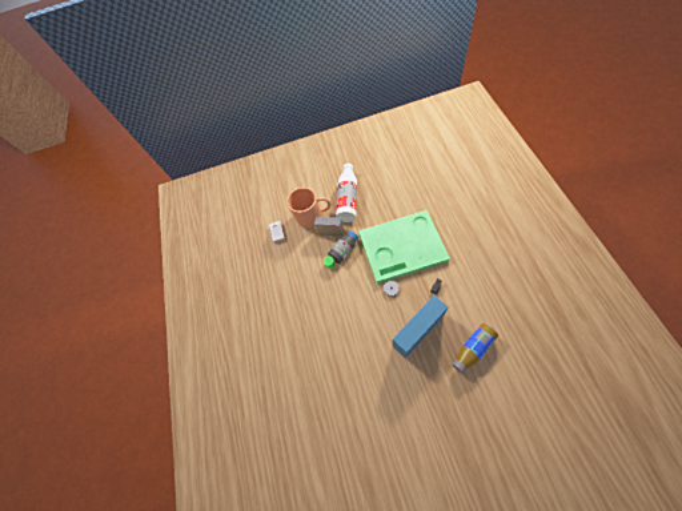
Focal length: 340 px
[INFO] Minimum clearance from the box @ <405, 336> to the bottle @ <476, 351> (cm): 7.4 cm
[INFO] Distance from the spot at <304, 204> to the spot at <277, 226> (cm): 10.4 cm
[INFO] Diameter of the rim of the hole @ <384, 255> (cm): 4.8 cm
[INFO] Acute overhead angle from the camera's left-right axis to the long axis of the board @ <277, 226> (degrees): 73 deg
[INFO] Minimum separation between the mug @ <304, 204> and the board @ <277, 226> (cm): 4.5 cm
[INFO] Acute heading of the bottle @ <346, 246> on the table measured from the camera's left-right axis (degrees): 51 deg
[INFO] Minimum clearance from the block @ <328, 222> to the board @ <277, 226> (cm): 9.8 cm
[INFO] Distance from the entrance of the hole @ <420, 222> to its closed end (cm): 0.6 cm
